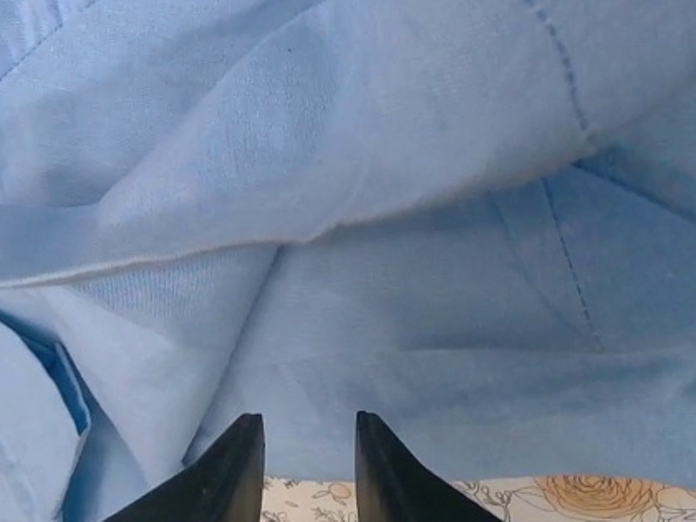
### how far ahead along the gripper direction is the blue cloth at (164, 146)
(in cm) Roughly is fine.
The blue cloth at (164, 146) is 4 cm ahead.

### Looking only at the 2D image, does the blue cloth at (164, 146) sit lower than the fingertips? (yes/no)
No.

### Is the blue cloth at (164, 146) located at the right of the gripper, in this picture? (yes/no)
no

